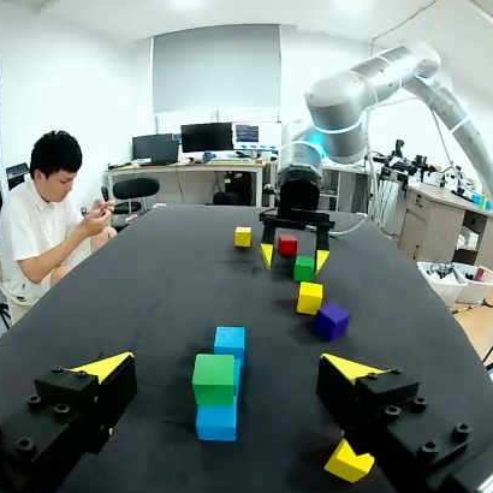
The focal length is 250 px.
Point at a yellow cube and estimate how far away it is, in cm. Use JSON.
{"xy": [312, 292], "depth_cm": 31.3}
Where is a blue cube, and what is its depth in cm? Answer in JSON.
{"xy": [231, 338], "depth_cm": 24.8}
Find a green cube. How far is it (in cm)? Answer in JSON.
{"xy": [215, 368], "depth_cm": 18.1}
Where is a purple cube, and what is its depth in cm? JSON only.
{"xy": [332, 319], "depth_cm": 26.5}
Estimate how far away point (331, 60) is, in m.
2.195
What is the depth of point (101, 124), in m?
2.298
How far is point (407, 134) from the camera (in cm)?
218.9
